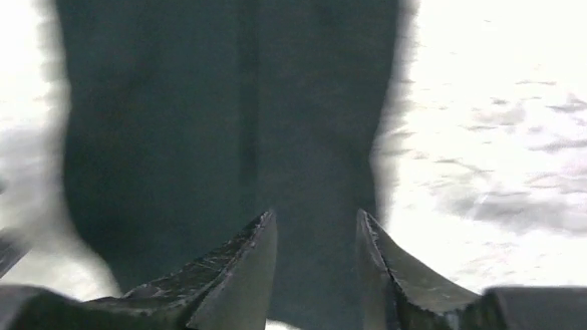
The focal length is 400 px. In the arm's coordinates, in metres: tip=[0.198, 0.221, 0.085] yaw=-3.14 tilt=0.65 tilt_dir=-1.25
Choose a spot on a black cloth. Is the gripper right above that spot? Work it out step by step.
Black cloth: pixel (231, 57)
Spot straight below the gripper: (351, 172)
Offset right in the picture ≈ -0.068 m
Offset up in the picture ≈ 0.061 m
Picture right, in the arm's axes = (cos(yaw), sin(yaw)) = (cos(-3.14), sin(-3.14)) = (-1.000, -0.002)
Picture up, in the arm's axes = (-sin(yaw), cos(yaw)) = (0.002, -1.000)
Move = offset right * picture right + offset up * picture up = -0.068 * (-1.000, -0.002) + 0.061 * (0.002, -1.000) = (0.068, -0.061) m
Target = tip + move = (0.198, 0.221) + (0.068, -0.061) = (0.266, 0.160) m
Distance to move = sqrt(0.068^2 + (-0.061)^2) = 0.091 m
Lined up (within 0.02 m)? 0.091 >= 0.02, so no
